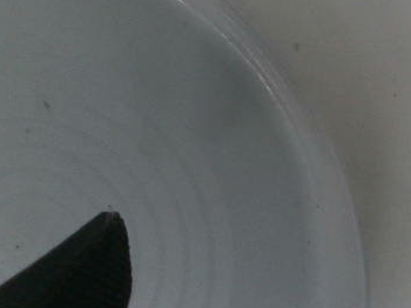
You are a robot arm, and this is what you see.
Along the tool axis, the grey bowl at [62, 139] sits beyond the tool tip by 1.5 inches.
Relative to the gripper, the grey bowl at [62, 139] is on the left.
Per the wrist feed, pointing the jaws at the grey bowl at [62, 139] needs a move up.
